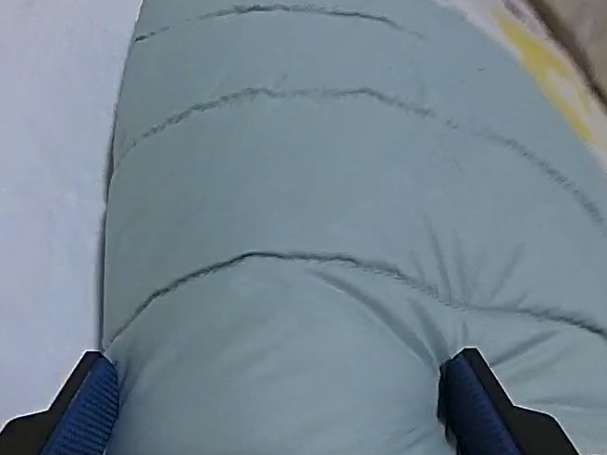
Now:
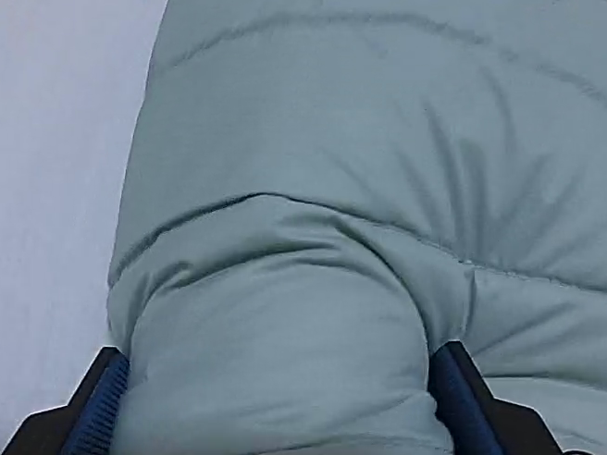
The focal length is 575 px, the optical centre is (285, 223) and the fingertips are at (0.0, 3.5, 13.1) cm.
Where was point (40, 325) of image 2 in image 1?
[16, 394]
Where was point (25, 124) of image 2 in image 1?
out of view
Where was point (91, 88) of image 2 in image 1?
[57, 159]
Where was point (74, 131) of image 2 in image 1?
[42, 204]
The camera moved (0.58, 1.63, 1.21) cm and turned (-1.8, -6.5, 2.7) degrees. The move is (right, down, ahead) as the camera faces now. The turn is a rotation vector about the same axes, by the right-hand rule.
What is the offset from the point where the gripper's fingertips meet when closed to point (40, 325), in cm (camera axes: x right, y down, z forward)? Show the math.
Match in image 1: (16, 394)
Lens distortion: too large to triangulate
Depth ≈ 11.3 cm
Right of the camera ≈ -5.2 cm
Down from the camera ≈ 2.2 cm
Offset = (right, down, depth) - fingertips = (-5.2, 2.2, 11.3) - (0.0, 3.5, 13.1) = (-5.2, -1.3, -1.8) cm
Between the fingers? no
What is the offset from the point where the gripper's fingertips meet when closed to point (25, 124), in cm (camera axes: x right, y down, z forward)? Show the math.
Match in image 1: out of view, so can't triangulate
Depth ≈ 13.8 cm
Right of the camera ≈ -6.8 cm
Down from the camera ≈ -2.6 cm
Offset = (right, down, depth) - fingertips = (-6.8, -2.6, 13.8) - (0.0, 3.5, 13.1) = (-6.8, -6.1, 0.7) cm
Between the fingers? no
